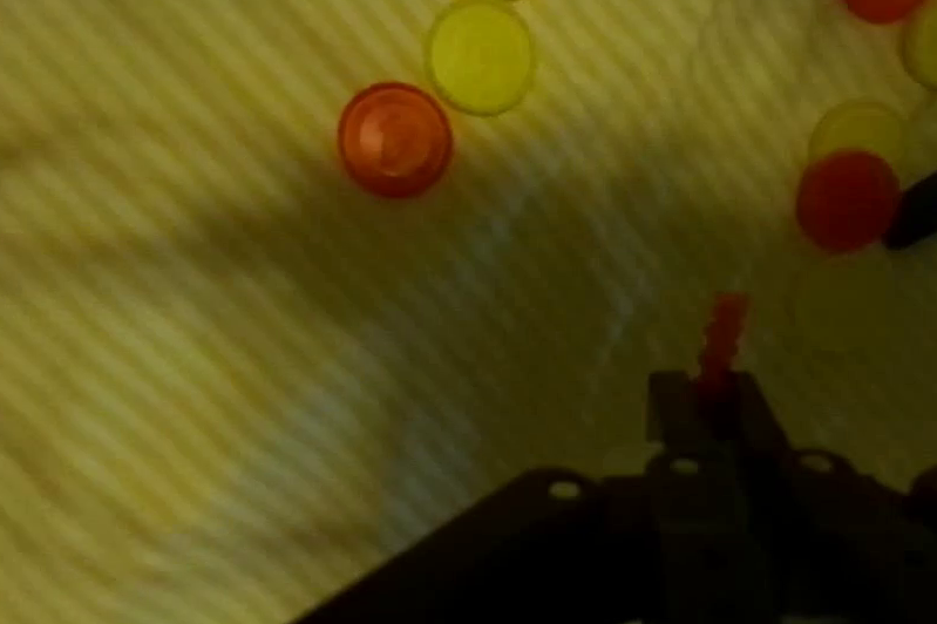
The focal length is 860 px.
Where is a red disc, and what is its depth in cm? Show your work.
Location: (847, 190)
Edges: (800, 225), (895, 177)
Span in the image = √((895 - 800)² + (225 - 177)²) = 106 px
Physical span ≈ 3.5 cm
Distance = focal length × physical span / span in the image = 860 × 3.5 / 106 = 28.4 cm
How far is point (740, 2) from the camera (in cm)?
25.9
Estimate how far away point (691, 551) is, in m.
0.100
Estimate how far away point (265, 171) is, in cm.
24.4
